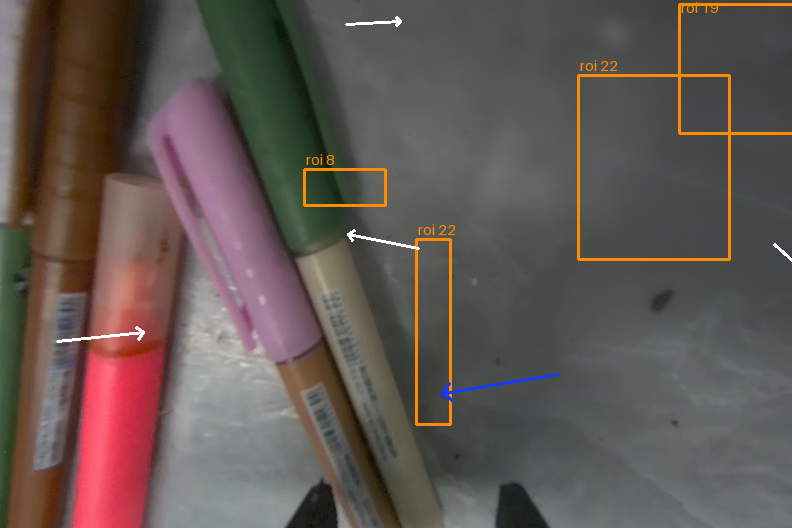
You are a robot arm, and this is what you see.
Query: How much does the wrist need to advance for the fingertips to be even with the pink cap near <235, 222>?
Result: 22 mm
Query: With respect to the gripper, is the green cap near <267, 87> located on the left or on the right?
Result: Left
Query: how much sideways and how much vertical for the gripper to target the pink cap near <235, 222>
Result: Left by 35 mm and up by 53 mm
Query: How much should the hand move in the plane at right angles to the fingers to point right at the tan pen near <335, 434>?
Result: Left by 17 mm and up by 7 mm
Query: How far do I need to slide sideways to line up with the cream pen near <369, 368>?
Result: Left by 9 mm
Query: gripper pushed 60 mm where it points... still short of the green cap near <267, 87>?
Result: No
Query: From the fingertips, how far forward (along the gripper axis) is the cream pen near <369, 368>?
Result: 18 mm
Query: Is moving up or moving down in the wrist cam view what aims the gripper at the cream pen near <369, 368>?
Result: Up
